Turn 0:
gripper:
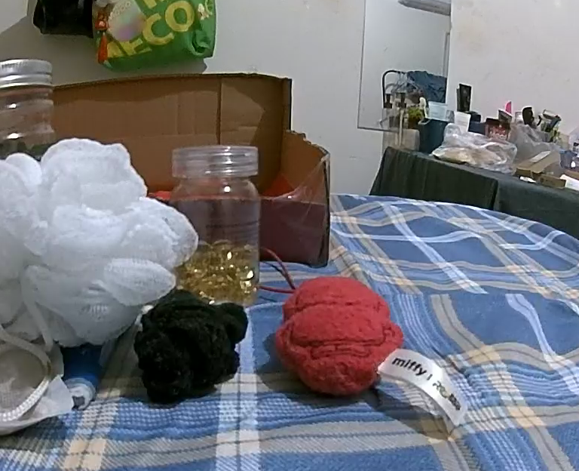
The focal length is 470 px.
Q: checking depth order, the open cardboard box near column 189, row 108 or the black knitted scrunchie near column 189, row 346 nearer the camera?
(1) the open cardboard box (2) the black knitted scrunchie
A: 2
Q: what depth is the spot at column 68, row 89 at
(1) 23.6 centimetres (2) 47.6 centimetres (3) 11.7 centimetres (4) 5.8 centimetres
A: 2
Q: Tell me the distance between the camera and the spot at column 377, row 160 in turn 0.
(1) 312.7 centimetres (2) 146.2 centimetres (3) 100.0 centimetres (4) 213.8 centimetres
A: 2
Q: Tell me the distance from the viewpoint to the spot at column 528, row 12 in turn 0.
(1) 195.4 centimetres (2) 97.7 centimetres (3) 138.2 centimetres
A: 3
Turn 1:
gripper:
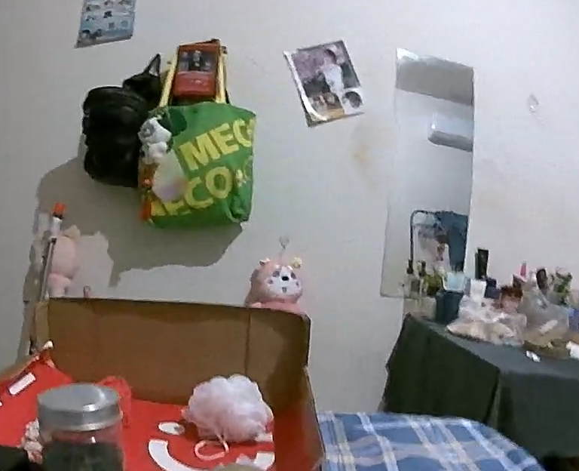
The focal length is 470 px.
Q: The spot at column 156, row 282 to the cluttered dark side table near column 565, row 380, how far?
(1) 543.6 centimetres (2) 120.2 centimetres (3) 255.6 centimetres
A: 2
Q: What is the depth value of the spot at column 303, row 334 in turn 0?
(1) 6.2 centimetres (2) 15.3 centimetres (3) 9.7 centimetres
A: 2
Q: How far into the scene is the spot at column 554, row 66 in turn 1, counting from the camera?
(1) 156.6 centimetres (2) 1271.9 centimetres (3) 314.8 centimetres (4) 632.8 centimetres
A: 1
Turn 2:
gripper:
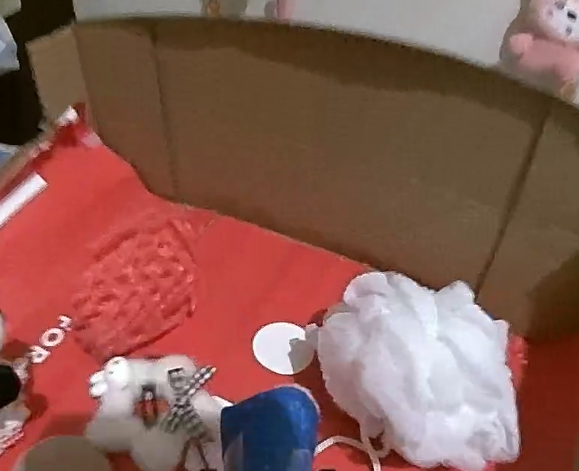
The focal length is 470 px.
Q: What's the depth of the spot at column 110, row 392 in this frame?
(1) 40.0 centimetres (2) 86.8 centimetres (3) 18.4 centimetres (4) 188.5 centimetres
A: 3
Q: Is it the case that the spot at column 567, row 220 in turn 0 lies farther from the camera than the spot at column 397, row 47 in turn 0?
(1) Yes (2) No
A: 2
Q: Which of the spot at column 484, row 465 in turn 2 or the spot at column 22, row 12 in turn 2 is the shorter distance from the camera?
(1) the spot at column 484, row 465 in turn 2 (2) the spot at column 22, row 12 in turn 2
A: 1
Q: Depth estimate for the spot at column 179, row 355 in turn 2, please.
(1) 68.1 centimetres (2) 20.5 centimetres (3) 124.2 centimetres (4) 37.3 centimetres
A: 2
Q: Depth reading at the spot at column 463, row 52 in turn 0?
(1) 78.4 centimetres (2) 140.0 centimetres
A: 2
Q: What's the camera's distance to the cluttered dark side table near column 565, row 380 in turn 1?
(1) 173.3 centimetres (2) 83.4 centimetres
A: 2
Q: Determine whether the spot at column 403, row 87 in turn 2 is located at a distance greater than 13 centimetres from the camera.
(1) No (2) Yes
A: 2
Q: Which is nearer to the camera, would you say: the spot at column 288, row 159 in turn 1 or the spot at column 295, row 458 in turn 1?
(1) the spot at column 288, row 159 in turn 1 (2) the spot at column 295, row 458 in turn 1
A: 2
